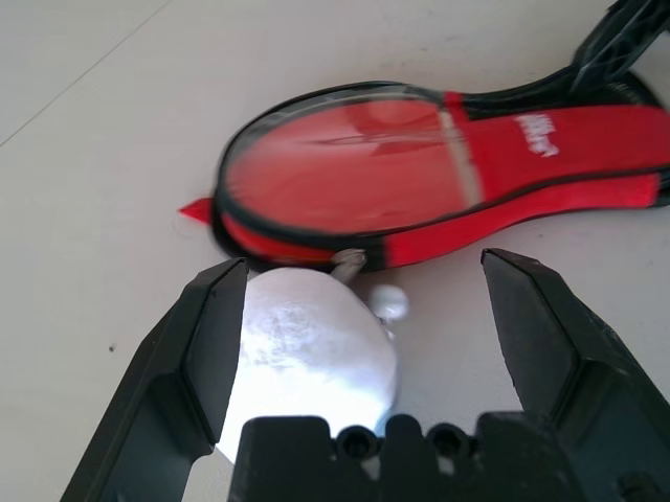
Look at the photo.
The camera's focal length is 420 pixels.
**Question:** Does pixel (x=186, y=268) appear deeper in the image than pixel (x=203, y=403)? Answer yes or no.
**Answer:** Yes

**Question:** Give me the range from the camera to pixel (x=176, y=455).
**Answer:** 81 mm

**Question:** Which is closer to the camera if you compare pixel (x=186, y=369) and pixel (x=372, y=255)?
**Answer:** Pixel (x=186, y=369)

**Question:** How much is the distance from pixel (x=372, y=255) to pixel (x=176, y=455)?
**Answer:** 157 mm

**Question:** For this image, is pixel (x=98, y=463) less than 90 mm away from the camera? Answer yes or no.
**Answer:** Yes

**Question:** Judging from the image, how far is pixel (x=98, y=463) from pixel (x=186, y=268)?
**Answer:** 214 mm

